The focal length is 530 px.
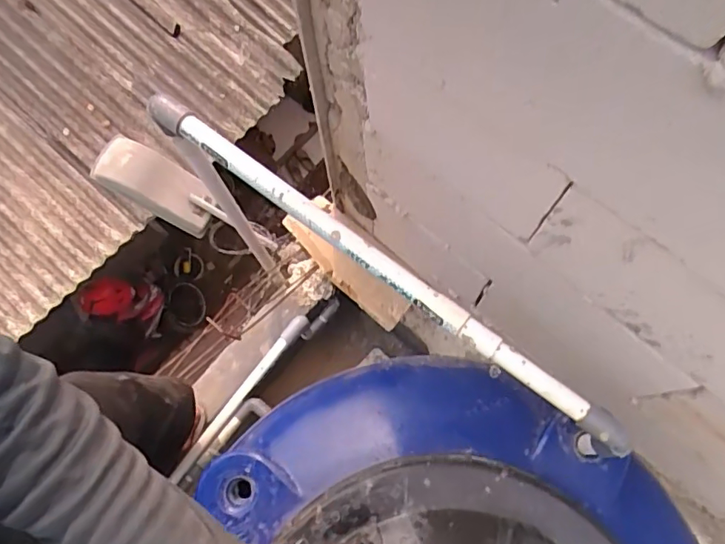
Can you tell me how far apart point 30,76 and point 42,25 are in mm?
247

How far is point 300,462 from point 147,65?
227.4 centimetres

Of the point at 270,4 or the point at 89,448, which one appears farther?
the point at 270,4

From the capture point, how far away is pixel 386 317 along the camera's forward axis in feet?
3.752

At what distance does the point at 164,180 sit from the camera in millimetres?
1383

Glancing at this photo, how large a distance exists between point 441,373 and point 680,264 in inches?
11.49

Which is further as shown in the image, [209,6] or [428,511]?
[209,6]

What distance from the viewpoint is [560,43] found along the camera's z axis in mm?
417

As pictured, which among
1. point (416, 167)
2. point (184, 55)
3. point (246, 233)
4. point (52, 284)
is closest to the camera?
point (416, 167)

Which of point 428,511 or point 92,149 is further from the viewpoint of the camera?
point 92,149

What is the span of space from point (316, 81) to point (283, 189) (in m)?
0.324

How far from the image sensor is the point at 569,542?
1.671ft

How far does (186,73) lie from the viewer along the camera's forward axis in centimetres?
237.9

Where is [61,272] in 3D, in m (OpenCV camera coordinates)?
(-1.192, 0.002, 2.169)

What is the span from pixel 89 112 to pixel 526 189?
223.6 centimetres

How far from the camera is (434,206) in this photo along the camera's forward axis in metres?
0.871

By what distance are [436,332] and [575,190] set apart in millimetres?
803

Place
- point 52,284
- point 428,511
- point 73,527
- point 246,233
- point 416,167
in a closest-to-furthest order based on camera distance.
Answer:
point 73,527
point 428,511
point 416,167
point 246,233
point 52,284

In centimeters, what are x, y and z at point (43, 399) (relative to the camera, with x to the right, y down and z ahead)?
(-19.2, 7.7, 33.0)

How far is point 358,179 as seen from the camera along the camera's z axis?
1.030 metres

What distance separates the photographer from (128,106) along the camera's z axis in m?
2.346

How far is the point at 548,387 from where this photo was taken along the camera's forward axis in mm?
520

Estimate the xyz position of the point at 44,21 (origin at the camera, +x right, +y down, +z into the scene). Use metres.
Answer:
(-1.392, -1.101, 2.401)
